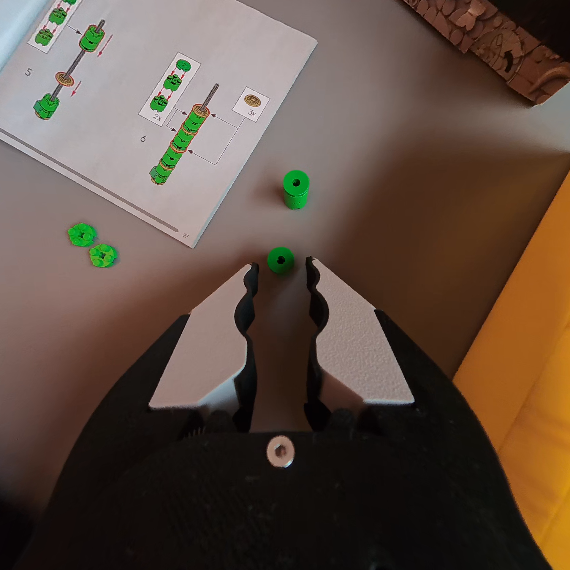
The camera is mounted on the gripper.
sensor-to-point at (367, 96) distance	170 mm.
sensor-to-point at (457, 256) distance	159 mm.
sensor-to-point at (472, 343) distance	152 mm.
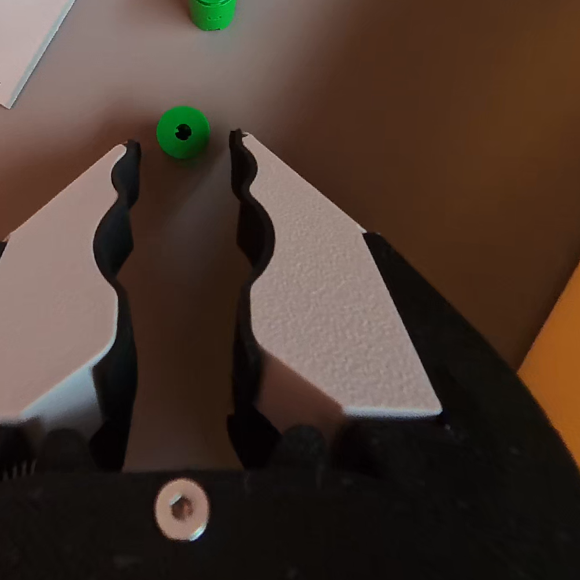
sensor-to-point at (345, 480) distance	61 mm.
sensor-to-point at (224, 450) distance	168 mm.
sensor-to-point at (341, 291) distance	88 mm.
